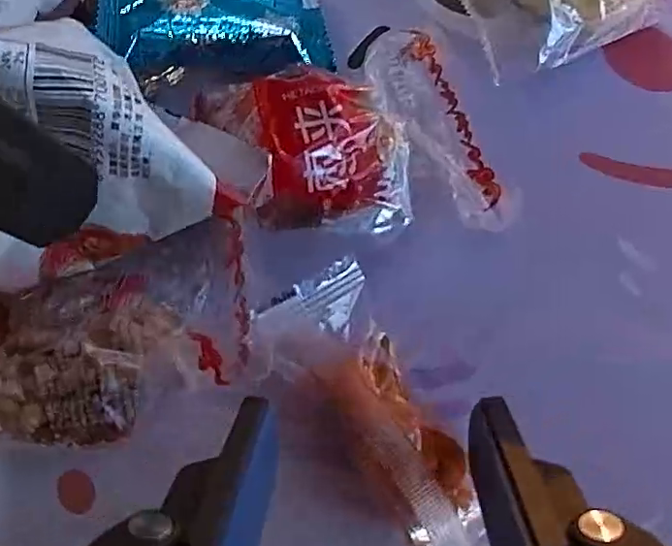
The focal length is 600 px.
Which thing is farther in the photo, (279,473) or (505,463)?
(279,473)

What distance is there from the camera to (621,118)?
17.3cm

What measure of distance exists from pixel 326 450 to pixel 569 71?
144 millimetres

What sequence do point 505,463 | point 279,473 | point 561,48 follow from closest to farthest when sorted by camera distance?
point 505,463 < point 279,473 < point 561,48

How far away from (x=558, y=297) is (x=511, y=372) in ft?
0.083

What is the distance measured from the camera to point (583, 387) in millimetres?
144

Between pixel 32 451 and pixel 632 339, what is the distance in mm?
174

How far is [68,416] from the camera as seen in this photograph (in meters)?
0.142

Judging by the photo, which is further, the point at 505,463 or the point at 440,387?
the point at 440,387

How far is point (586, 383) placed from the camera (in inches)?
5.68

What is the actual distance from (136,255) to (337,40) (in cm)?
10.3

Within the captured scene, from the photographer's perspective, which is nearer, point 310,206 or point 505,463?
point 505,463

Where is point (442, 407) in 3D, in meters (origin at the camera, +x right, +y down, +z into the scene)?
(0.027, 0.034, 0.147)

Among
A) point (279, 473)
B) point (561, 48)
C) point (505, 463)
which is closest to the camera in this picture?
point (505, 463)

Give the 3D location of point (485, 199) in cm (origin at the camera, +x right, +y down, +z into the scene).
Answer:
(4.3, -2.1, 16.7)

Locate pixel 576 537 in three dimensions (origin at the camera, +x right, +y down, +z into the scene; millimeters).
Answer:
(34, 39, 75)

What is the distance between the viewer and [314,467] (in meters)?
0.145

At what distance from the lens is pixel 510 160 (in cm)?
17.1

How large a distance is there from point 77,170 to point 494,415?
0.091m

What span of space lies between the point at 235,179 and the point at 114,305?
46 mm

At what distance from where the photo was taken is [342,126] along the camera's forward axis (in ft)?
0.485

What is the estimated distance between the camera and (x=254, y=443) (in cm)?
10.4

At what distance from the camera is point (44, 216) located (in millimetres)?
102
